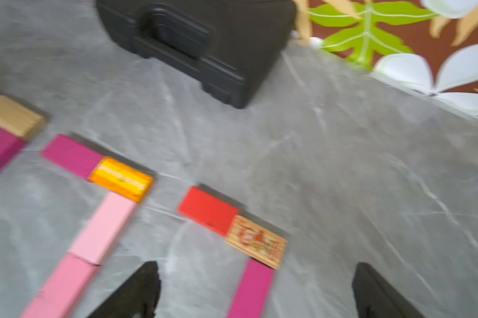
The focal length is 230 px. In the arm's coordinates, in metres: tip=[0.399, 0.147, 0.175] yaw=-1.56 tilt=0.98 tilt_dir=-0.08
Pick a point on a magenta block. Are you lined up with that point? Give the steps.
Magenta block: at (244, 314)
Going straight down, the gripper lands at: (236, 280)
Error right in the image ≈ 0.009 m
Error up in the image ≈ -0.025 m
Image right, in the arm's axes = (cos(yaw), sin(yaw)) = (cos(-1.56), sin(-1.56)) = (0.011, -1.000)
Image up, in the arm's axes = (-sin(yaw), cos(yaw)) = (1.000, 0.011)
Move = error right * image right + error up * image up = 0.009 * (0.011, -1.000) + (-0.025) * (1.000, 0.011) = (-0.025, -0.009) m
Target = tip + move = (0.399, 0.147) + (-0.025, -0.009) = (0.374, 0.138) m
Distance to move = sqrt((-0.025)^2 + (-0.009)^2) = 0.027 m
Lined up (within 0.02 m)? 0.027 >= 0.02, so no
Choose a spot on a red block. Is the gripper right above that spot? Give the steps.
Red block: at (206, 209)
Going straight down, the gripper lands at: (236, 280)
Error right in the image ≈ -0.037 m
Error up in the image ≈ 0.062 m
Image right, in the arm's axes = (cos(yaw), sin(yaw)) = (cos(-1.56), sin(-1.56)) = (0.011, -1.000)
Image up, in the arm's axes = (-sin(yaw), cos(yaw)) = (1.000, 0.011)
Move = error right * image right + error up * image up = -0.037 * (0.011, -1.000) + 0.062 * (1.000, 0.011) = (0.062, 0.038) m
Target = tip + move = (0.399, 0.147) + (0.062, 0.038) = (0.461, 0.185) m
Distance to move = sqrt(0.062^2 + 0.038^2) = 0.073 m
Lined up (within 0.02 m)? 0.073 >= 0.02, so no
